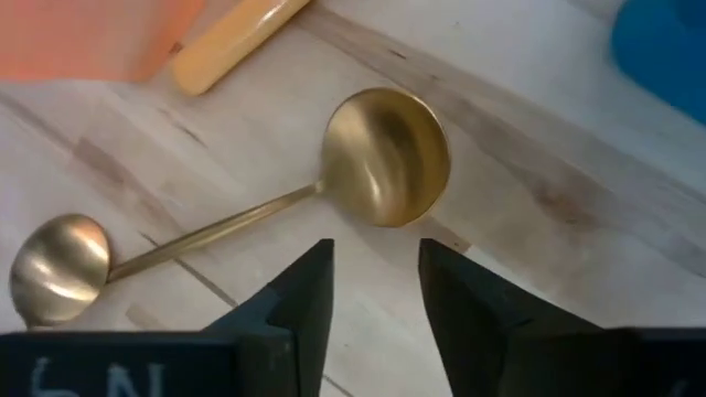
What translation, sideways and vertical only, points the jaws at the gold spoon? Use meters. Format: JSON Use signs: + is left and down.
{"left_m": -0.001, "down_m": -0.025}
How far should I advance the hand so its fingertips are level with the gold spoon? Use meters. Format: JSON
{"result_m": 0.020}
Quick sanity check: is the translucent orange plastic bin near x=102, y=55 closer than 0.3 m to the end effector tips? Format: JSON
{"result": true}
